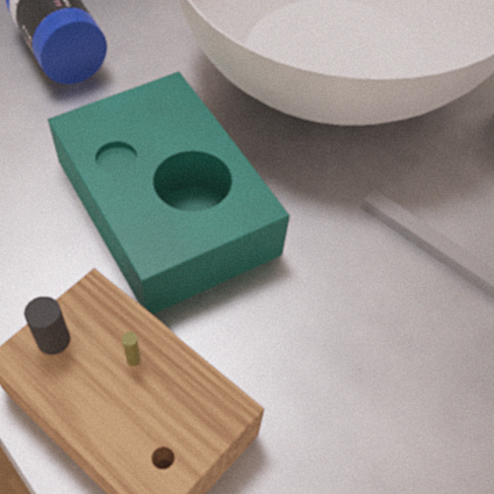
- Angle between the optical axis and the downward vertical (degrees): 36°
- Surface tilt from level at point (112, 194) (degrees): 0°
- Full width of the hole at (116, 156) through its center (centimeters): 2.3 cm
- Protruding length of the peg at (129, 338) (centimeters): 2.1 cm
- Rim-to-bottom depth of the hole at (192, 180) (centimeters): 3.1 cm
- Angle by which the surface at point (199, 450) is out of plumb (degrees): 90°
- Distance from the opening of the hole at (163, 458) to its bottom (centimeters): 2.0 cm
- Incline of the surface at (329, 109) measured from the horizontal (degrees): 68°
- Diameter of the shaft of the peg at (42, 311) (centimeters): 1.6 cm
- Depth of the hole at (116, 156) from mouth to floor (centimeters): 0.5 cm
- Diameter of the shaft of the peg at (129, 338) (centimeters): 0.7 cm
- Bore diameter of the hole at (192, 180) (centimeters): 4.3 cm
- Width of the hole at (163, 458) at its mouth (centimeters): 1.0 cm
